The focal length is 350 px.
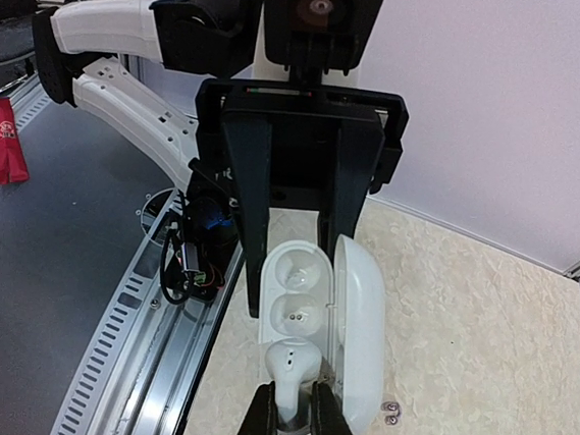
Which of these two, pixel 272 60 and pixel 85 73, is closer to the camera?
pixel 272 60

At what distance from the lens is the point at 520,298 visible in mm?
518

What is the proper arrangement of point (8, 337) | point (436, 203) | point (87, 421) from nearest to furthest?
point (87, 421) → point (8, 337) → point (436, 203)

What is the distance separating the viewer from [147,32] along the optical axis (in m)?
0.24

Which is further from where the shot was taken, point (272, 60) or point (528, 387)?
point (528, 387)

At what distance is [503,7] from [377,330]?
1.461 feet

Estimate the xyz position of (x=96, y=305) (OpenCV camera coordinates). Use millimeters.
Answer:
(-233, 105, 366)

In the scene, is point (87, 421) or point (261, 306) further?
point (87, 421)

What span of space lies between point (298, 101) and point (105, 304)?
1.160ft

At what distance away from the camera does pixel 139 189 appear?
1.554 feet

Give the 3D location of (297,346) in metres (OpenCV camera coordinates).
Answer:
(0.002, 0.037, 0.095)

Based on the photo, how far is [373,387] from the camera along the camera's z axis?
0.282 feet

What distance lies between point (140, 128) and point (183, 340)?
0.24 metres

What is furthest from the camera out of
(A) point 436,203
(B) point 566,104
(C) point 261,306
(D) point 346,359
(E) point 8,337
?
(A) point 436,203

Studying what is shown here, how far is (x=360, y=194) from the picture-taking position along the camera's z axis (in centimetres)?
13.1

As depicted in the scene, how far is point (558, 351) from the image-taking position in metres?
0.47

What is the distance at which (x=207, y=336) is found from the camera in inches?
15.03

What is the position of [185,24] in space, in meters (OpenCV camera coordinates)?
(-0.075, -0.138, 0.215)

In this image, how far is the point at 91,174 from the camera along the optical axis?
18.45 inches

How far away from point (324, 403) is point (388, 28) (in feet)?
1.49

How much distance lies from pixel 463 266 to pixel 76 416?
59.1cm

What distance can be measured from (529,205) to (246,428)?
0.66m

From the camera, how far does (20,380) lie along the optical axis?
0.29 m
